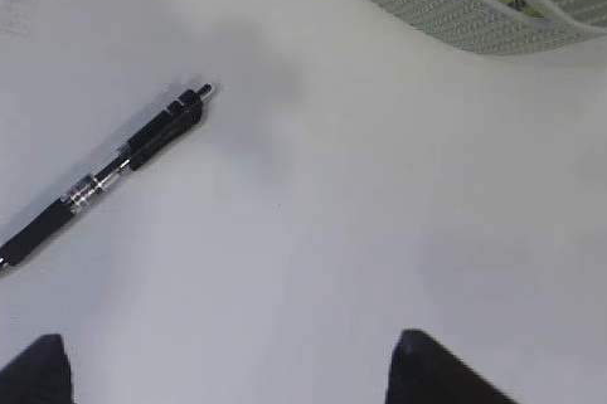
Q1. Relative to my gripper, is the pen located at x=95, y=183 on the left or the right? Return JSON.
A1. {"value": "left"}

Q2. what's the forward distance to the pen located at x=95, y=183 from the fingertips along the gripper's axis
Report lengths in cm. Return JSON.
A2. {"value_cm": 19}

